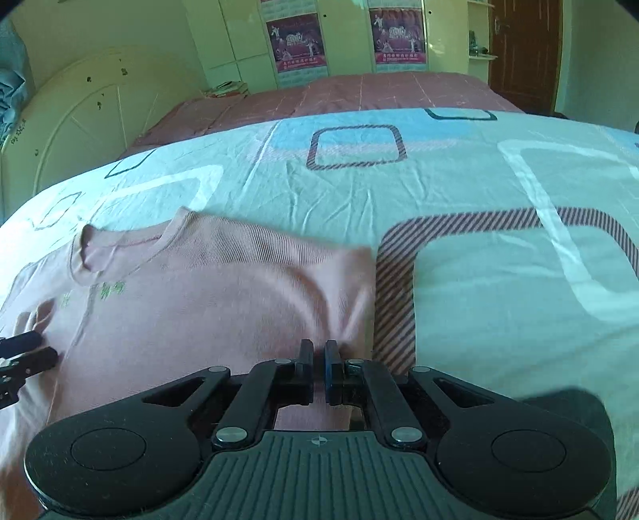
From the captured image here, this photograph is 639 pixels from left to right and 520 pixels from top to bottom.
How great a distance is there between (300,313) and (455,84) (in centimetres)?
150.2

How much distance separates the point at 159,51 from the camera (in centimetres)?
129.3

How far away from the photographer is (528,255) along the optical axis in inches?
6.96

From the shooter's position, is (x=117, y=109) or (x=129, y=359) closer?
(x=129, y=359)

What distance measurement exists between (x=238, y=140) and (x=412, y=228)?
0.294 meters

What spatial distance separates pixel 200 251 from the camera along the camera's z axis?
0.229 metres

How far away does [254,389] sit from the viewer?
3.05 inches

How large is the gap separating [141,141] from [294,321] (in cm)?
159.6

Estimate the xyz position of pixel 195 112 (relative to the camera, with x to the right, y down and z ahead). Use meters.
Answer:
(-0.729, -0.957, 1.437)

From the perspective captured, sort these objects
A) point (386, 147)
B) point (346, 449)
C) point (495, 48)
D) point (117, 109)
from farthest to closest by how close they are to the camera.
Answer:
point (495, 48) → point (117, 109) → point (386, 147) → point (346, 449)

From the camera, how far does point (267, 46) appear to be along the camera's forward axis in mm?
1704

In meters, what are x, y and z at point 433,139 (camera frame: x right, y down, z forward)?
(0.130, -0.158, 0.299)

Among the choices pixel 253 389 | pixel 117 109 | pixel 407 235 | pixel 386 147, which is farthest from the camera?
pixel 117 109

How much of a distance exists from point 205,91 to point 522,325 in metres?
2.548

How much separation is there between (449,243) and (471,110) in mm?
300

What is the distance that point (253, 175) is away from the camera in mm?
302

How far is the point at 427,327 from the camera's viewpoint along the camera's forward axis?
16.5 centimetres

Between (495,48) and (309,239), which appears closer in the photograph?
(309,239)

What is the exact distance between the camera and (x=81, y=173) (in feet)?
3.141

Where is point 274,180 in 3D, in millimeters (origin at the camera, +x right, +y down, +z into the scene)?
(-47, -97, 288)

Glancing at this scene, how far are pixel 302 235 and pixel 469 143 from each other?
225 mm

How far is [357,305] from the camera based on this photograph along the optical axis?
0.556 feet

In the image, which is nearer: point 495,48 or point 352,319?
point 352,319
